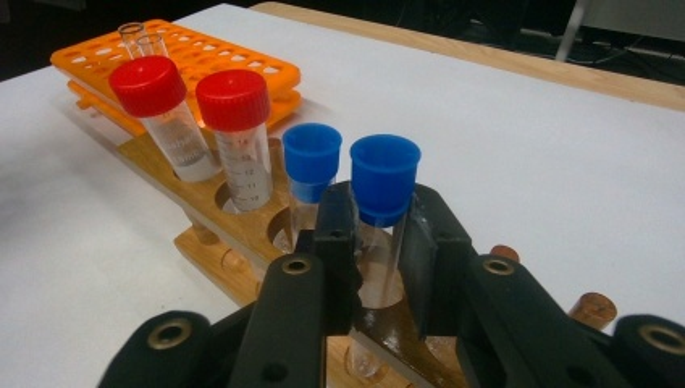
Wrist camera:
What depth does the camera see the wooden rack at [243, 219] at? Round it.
Looks like 13cm.
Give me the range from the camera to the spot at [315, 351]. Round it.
Around 5cm.
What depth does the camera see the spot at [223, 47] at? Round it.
Depth: 34cm.
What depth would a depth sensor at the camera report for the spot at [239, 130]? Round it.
10cm or so.
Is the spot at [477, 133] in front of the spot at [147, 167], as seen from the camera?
Nope
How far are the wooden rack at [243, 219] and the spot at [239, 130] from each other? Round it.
Just about 4cm.
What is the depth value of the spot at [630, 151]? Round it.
Its depth is about 27cm.
